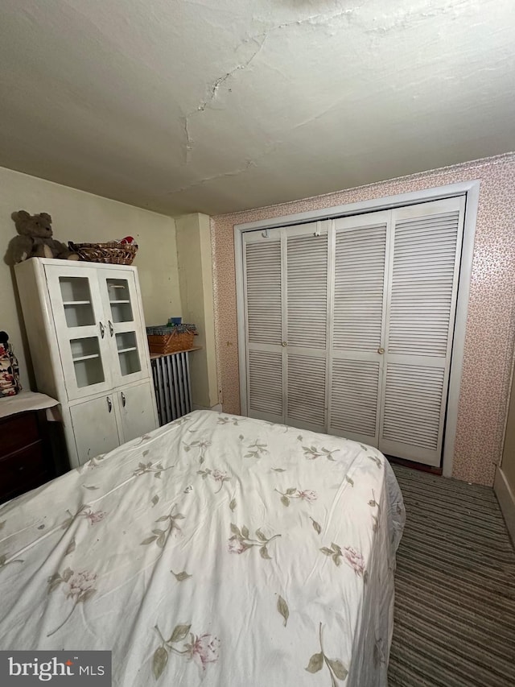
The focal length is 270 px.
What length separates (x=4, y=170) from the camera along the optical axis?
5.72ft

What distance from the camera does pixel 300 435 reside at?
1544mm

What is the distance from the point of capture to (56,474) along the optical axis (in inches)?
69.7

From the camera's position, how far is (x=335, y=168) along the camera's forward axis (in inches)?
72.9

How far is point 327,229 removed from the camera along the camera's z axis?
240 centimetres

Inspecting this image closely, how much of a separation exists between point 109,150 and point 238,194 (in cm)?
101

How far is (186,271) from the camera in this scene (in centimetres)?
297

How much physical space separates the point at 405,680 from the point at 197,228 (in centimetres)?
323

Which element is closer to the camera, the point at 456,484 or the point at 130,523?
the point at 130,523

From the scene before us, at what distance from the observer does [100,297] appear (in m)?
1.95

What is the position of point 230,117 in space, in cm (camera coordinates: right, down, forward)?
(-13, -106, 129)

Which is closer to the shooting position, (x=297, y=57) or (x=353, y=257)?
(x=297, y=57)

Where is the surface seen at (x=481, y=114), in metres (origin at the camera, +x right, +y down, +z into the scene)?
(1.08, -1.10, 1.32)

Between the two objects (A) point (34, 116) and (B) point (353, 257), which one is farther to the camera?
(B) point (353, 257)

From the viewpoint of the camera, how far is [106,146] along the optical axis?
1.49 meters

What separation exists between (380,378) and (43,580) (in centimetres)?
231

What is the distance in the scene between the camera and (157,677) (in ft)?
1.84

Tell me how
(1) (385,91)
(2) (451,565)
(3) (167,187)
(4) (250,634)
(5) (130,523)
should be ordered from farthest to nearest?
(3) (167,187), (2) (451,565), (1) (385,91), (5) (130,523), (4) (250,634)

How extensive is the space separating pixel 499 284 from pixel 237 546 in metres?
2.21

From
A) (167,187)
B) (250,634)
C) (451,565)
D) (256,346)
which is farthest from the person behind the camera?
(256,346)

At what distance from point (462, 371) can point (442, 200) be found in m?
1.24

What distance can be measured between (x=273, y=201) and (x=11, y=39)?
6.14ft

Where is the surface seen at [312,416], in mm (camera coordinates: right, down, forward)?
(547, 727, 2725)
